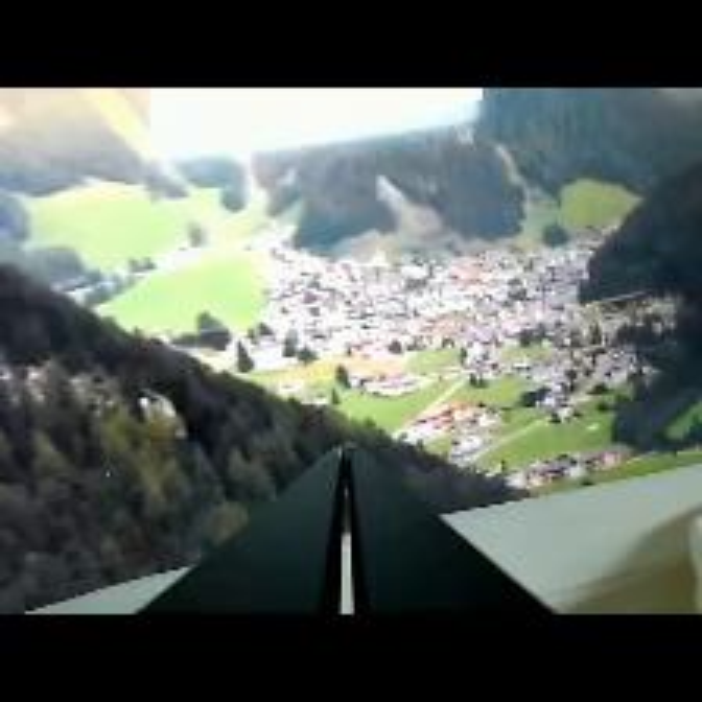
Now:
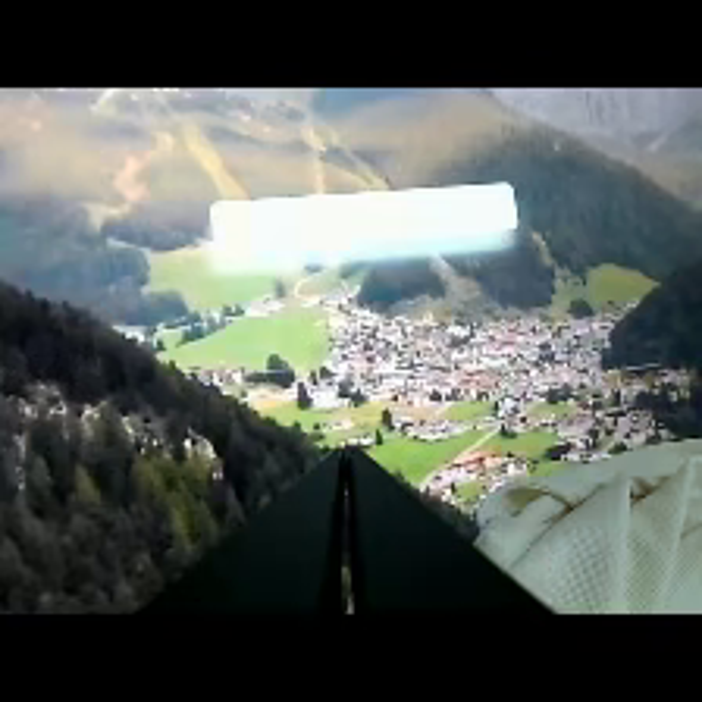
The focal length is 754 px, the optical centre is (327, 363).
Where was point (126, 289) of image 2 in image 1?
[4, 247]
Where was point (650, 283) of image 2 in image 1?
[633, 199]
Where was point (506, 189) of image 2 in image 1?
[466, 93]
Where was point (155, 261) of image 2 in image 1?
[34, 209]
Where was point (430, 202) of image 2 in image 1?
[375, 113]
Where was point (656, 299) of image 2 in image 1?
[640, 218]
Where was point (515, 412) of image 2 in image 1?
[484, 358]
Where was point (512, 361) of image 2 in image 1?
[478, 303]
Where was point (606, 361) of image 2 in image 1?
[584, 295]
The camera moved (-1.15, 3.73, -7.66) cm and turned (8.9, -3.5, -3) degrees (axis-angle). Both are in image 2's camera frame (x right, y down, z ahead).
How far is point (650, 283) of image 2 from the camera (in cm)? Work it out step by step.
Match in image 1: (633, 199)
Lens distortion: small
Without the rotation = (633, 199) rotated by (-8.9, 3.5, 3) degrees = (687, 333)
Disparity in y = 333 - 283 = 50 px
Pixels from centre = 333 - 363 = -30 px
Depth = (focal length × move down - pixels from centre × move ahead) / disparity = (754 × 3.73 - (-30) × (-7.66)) / 50 = (2812.42 - 229.8) / 50 = 2582.62 / 50 = 51.7 cm
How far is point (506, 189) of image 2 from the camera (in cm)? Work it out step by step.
Match in image 1: (466, 93)
Lens distortion: small
Without the rotation = (466, 93) rotated by (-8.9, 3.5, 3) degrees = (518, 225)
Disparity in y = 225 - 189 = 36 px
Pixels from centre = 225 - 363 = -138 px
Depth = (focal length × move down - pixels from centre × move ahead) / disparity = (754 × 3.73 - (-138) × (-7.66)) / 36 = (2812.42 - 1057.08) / 36 = 1755.34 / 36 = 48.8 cm
